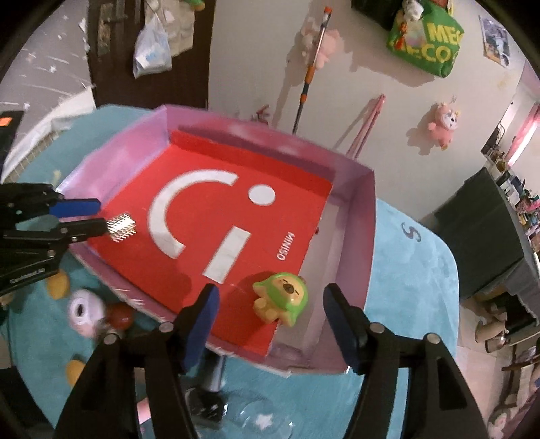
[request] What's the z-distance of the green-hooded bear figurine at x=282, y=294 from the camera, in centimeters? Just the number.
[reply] 15.6
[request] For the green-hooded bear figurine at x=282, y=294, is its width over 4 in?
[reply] Nope
